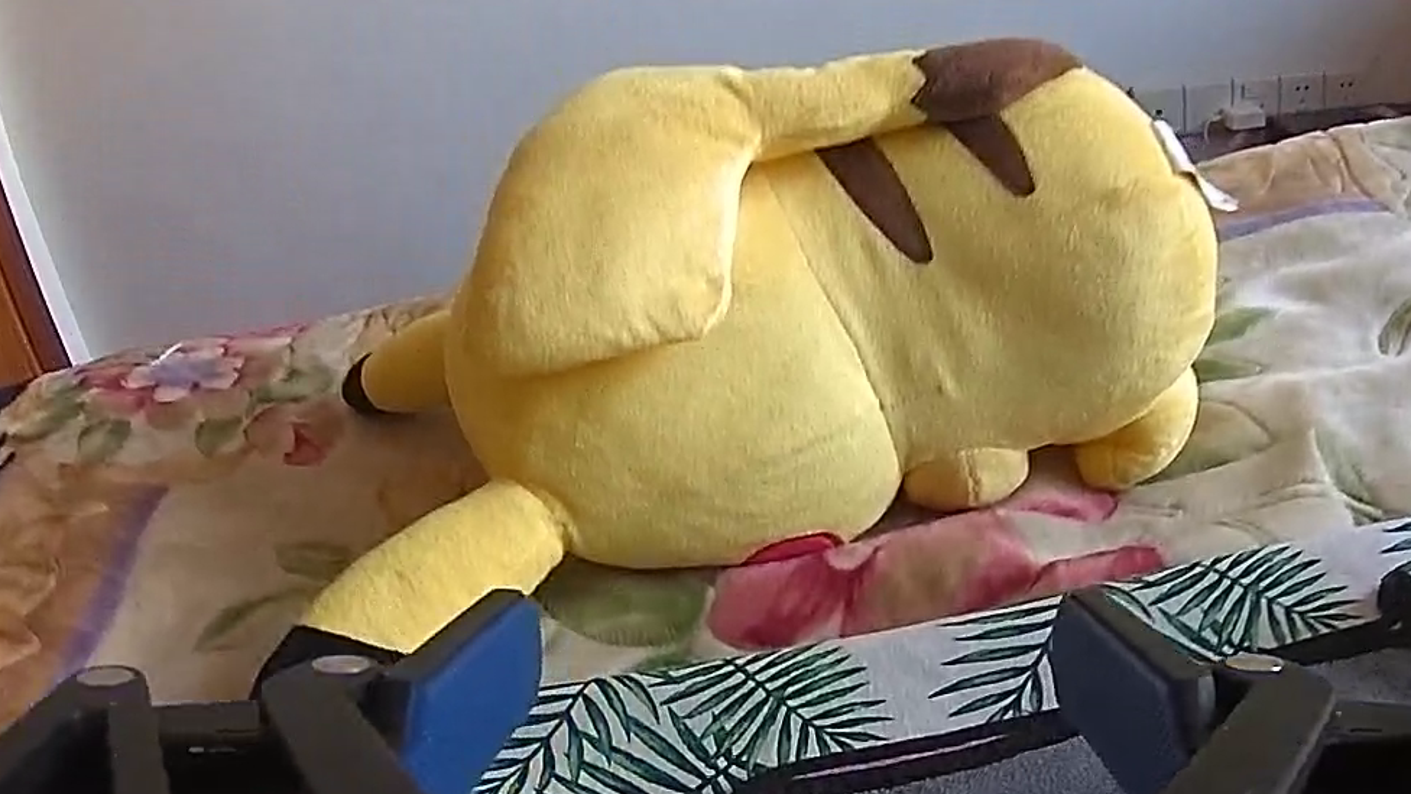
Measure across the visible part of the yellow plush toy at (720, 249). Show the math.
Real span: about 22.6 cm
Endpoints: (680, 65), (785, 545)
Span in the image = sqrt((785 - 680)^2 + (545 - 65)^2) = 491 px
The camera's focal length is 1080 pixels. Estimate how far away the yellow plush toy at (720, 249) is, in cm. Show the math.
Depth = focal length * real span / span in the image = 1080 * 22.6 / 491 = 49.7 cm
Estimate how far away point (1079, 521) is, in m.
0.514
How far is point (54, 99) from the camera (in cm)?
133.9
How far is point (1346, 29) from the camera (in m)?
1.473
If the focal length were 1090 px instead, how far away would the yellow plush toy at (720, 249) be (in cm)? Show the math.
Depth = focal length * real span / span in the image = 1090 * 22.6 / 491 = 50.2 cm
